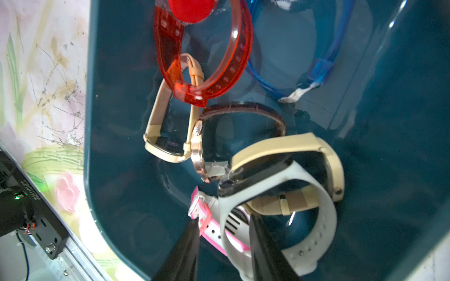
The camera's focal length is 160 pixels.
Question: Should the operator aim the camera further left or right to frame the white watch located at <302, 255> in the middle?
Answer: right

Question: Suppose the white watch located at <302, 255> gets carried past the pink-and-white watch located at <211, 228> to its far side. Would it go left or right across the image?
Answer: left

